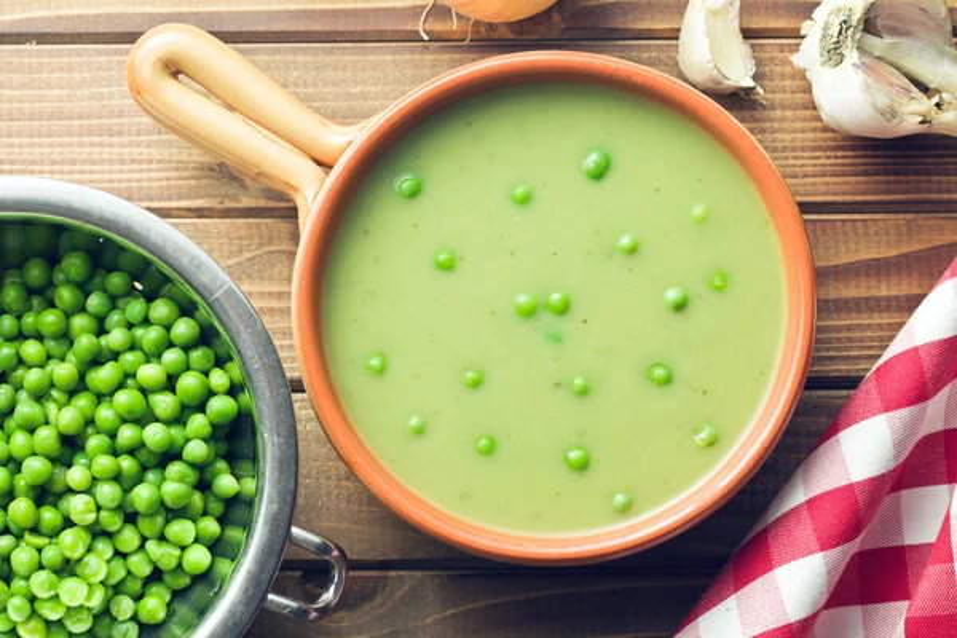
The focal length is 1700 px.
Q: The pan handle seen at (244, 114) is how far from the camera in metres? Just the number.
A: 0.552
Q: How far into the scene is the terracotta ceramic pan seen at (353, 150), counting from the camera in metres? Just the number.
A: 0.543
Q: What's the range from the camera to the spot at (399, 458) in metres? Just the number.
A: 0.553
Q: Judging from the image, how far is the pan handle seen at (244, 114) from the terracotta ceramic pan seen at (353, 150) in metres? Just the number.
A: 0.039
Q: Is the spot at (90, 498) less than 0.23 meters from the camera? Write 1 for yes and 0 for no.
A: 0
